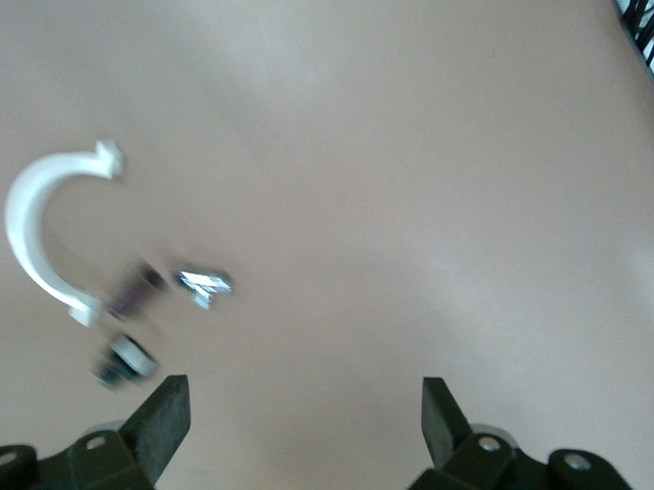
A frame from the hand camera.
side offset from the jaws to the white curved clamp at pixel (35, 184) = 29.9 cm to the left.
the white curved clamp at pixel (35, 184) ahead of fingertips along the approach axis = 25.7 cm.
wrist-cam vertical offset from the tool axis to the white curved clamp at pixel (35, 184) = 10.8 cm up.
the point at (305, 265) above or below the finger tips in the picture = Above.
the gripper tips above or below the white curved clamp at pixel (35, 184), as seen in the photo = Below.
